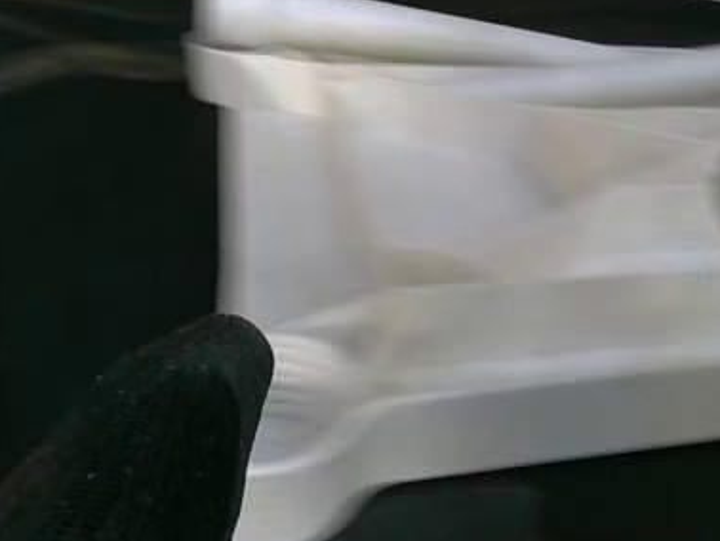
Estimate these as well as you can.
Please tell me the depth of pixel (122,463) as seen from the camera. Round it. Tell me briefly.

It's about 7 cm away.

what depth is pixel (456,23) at
Round it. Tell me briefly.

Close to 46 cm.

How far from the camera would you say pixel (658,347) is? Round it. Tell me briefly.

Depth: 20 cm.

How much is the distance from pixel (122,463) to pixel (343,437)? Round it. Tell me briefly.

Somewhere around 12 cm.

Depth order question: does pixel (343,437) come after pixel (416,522) going away from the camera? Reply YES or NO.

NO.

Please report the distance between the lens and pixel (220,454). Round it. Tell me briefly.

I'd say 8 cm.

